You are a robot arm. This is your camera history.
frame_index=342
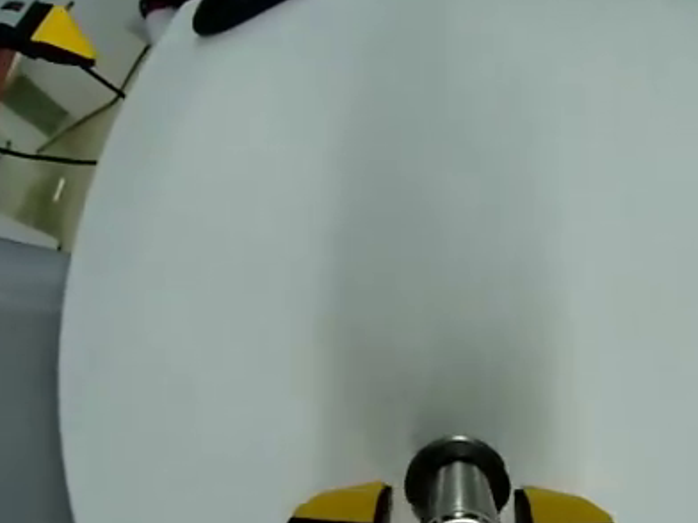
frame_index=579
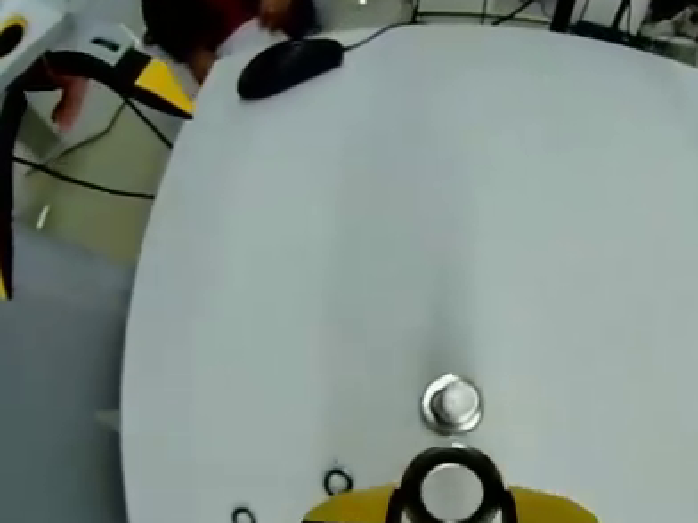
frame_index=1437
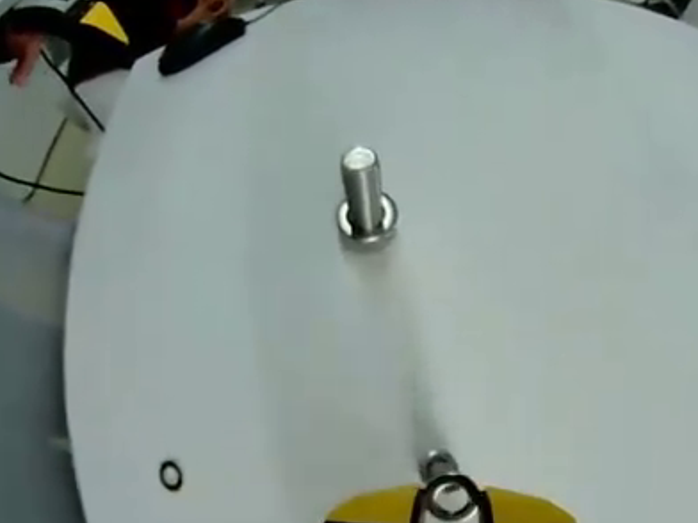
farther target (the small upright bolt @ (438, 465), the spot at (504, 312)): the spot at (504, 312)
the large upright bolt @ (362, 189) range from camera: 18 centimeters
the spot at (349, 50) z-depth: 33 centimeters
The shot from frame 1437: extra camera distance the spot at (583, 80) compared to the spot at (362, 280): 7 centimeters
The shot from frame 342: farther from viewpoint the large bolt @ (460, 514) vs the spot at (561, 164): the spot at (561, 164)
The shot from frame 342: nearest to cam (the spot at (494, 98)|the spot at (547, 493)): the spot at (547, 493)
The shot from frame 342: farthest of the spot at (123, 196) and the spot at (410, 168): the spot at (123, 196)
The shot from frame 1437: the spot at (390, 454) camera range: 17 centimeters
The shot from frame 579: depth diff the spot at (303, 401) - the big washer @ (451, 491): 4 centimeters
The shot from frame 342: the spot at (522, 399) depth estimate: 12 centimeters
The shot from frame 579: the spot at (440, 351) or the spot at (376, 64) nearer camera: the spot at (440, 351)
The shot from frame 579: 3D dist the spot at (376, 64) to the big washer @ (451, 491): 36 centimeters
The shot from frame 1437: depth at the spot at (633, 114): 27 centimeters
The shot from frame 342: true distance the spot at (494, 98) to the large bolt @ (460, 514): 17 centimeters
